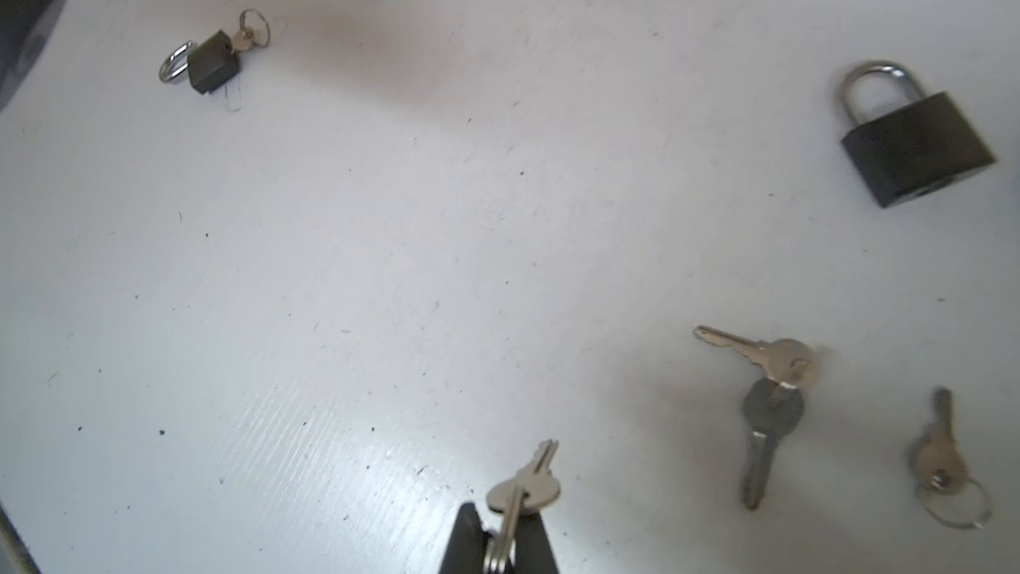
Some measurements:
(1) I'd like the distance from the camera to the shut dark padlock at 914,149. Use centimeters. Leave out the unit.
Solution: 14.6
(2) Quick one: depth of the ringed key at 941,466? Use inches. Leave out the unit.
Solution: 5.3
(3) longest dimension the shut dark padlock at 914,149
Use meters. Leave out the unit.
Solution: 0.057
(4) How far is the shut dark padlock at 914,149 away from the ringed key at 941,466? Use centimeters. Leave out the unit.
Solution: 9.8
